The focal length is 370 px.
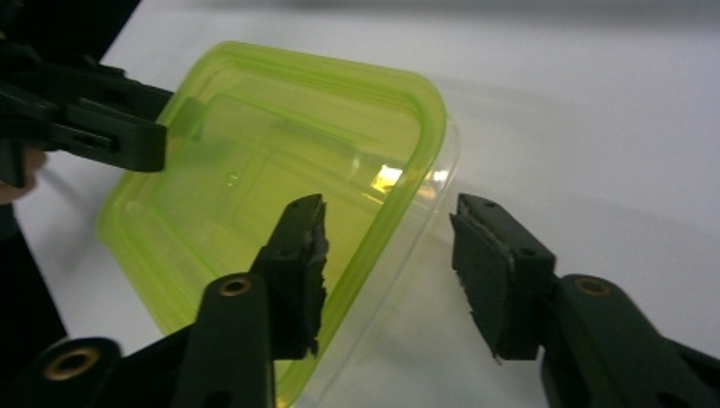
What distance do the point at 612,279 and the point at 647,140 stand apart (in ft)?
0.155

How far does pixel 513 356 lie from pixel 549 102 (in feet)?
0.334

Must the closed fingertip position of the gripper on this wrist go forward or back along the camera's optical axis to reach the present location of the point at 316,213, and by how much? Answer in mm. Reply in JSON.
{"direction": "back", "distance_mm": 21}

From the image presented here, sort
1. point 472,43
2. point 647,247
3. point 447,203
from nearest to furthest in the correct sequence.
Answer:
point 647,247 → point 447,203 → point 472,43

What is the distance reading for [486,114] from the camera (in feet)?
0.494

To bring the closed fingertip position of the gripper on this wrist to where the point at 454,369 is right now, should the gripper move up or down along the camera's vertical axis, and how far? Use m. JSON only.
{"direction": "down", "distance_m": 0.049}

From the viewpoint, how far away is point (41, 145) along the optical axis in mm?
160

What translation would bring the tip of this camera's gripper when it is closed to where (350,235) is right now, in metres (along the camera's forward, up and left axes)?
(0.048, -0.007, 0.013)

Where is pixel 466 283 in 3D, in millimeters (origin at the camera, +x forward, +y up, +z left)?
(97, -21, -28)

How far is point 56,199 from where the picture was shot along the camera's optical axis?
1.116 feet

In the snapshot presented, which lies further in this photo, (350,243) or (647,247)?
(350,243)

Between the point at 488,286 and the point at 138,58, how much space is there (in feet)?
1.358

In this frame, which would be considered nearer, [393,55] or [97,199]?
[393,55]

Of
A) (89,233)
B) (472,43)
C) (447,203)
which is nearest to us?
(447,203)

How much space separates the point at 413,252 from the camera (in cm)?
14.5

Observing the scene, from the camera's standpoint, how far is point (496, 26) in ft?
0.536

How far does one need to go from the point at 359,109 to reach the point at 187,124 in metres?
0.100

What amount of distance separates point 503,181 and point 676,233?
5.2cm

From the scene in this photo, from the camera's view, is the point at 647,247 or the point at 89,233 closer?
the point at 647,247

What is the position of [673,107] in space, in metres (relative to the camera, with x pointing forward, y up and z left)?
(0.118, 0.031, -0.101)

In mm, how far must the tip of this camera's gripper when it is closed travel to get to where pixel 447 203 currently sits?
42

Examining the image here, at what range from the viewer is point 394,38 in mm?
194

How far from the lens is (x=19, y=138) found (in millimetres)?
155

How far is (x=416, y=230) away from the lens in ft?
0.486

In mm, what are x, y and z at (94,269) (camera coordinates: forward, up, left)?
(261, -47, 189)

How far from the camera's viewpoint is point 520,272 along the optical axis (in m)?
0.070

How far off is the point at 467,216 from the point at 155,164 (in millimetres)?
147
